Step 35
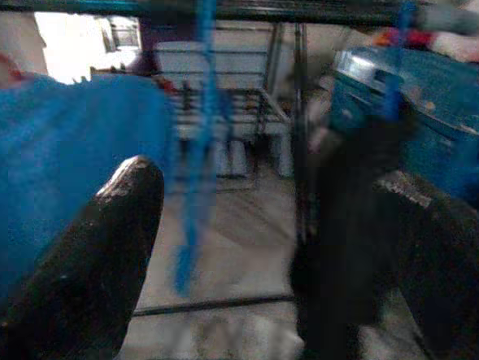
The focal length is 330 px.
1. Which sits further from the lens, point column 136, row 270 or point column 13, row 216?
Point column 13, row 216, I'd say.
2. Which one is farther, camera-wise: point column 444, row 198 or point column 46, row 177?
I'd go with point column 46, row 177.
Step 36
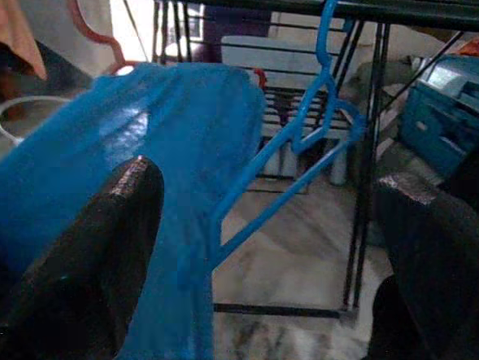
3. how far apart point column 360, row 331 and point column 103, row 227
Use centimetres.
About 100.7 cm, straight-line.
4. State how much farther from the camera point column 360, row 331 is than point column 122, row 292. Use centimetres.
I'd say 84.0 cm.
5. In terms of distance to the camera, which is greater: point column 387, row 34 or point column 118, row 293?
Point column 387, row 34 is further.
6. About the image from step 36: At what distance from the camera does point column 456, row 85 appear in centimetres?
85.9 cm from the camera.
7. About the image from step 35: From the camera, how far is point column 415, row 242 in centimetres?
About 8.0 cm.
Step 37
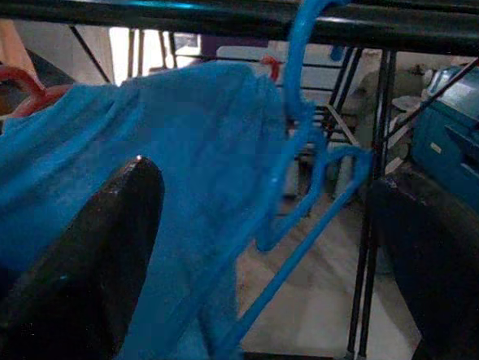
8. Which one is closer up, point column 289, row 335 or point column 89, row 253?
Point column 89, row 253.
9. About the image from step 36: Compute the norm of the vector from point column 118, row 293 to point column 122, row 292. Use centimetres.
About 0.2 cm, straight-line.
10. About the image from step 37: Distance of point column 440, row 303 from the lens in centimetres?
It's roughly 7.2 cm from the lens.
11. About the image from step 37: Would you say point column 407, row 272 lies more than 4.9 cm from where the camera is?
yes
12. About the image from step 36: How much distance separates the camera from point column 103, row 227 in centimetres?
Roughly 6.6 cm.
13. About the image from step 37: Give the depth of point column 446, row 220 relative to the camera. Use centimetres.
About 7.1 cm from the camera.
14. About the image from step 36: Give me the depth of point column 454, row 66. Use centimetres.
Around 88.7 cm.
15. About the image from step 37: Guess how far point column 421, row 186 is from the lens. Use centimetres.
That's 8.4 cm.
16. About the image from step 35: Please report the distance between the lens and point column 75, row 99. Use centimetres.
Looks like 35.0 cm.
